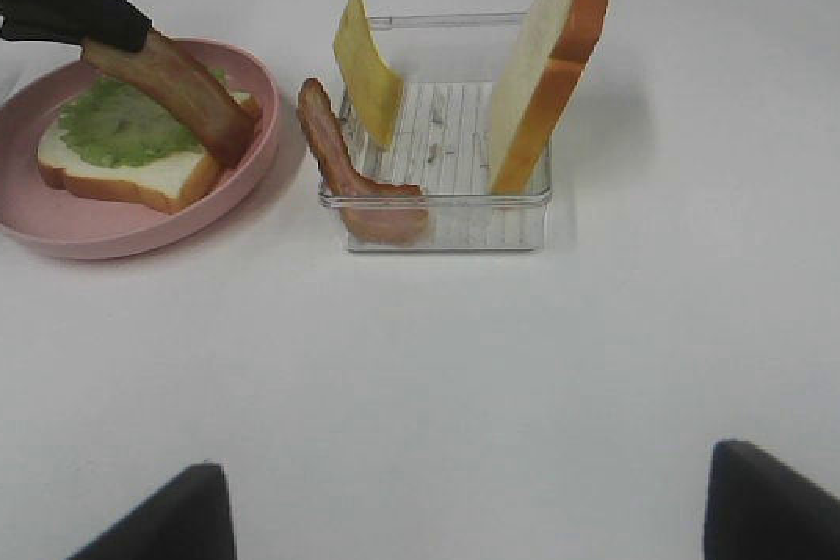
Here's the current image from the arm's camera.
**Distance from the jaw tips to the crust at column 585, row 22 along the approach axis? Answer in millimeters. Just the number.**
329

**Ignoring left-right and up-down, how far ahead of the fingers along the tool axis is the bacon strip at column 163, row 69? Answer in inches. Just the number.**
15.6

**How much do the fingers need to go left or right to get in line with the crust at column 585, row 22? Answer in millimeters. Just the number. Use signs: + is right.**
+74

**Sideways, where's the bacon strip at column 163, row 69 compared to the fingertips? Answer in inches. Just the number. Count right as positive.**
-6.6

